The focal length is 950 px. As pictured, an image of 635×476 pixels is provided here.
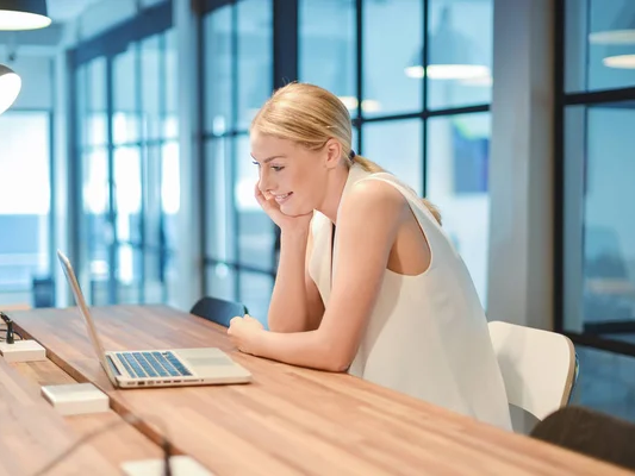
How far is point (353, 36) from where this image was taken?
466 cm

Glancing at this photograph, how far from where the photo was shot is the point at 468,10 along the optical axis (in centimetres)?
392

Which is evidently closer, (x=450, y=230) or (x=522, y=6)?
(x=522, y=6)

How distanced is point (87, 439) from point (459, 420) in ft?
1.98

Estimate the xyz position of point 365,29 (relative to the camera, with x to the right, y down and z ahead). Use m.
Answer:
(0.23, -1.00, 4.53)

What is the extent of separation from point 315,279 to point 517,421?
4.42 feet

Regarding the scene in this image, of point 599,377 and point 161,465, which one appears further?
point 599,377

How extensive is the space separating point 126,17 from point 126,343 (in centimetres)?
625

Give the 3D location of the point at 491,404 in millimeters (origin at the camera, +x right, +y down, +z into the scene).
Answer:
(368, 352, 2017)

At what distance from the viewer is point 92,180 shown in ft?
32.0

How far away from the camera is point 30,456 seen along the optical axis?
1395mm

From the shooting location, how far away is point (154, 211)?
7.91 meters

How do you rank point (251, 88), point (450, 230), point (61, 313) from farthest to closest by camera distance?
point (251, 88) > point (450, 230) > point (61, 313)

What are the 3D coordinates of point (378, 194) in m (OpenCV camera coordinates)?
(0.13, -0.09, 1.97)

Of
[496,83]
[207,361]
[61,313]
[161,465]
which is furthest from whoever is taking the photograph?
[496,83]

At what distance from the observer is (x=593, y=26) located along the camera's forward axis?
3.31 m

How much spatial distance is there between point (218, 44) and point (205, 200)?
42.6 inches

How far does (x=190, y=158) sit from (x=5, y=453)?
531 cm

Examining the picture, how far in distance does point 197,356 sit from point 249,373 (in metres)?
0.22

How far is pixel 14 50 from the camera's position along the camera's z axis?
980 centimetres

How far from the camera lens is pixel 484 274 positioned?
13.5 ft

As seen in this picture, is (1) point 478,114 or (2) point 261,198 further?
(1) point 478,114

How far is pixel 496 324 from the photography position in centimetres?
225
